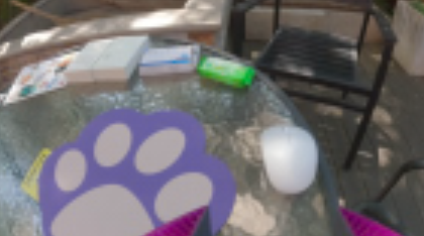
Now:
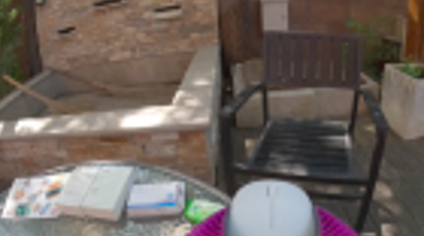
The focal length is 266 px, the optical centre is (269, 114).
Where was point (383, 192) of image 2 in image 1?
[382, 116]
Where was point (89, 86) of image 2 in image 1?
[97, 1]
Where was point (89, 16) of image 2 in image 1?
out of view
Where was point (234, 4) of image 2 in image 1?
out of view
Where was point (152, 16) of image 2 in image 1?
out of view
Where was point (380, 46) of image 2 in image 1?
out of view
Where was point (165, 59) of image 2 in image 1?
out of view
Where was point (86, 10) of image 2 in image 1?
out of view
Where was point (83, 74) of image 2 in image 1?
out of view
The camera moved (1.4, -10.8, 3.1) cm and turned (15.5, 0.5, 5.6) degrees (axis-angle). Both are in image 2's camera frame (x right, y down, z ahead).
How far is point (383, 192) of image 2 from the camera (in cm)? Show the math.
In image 1: (382, 116)
Lens distortion: too large to triangulate
Depth by eye ≈ 141.5 cm
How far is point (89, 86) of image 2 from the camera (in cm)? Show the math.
In image 1: (97, 1)
Lens distortion: too large to triangulate
Depth by eye ≈ 282.6 cm
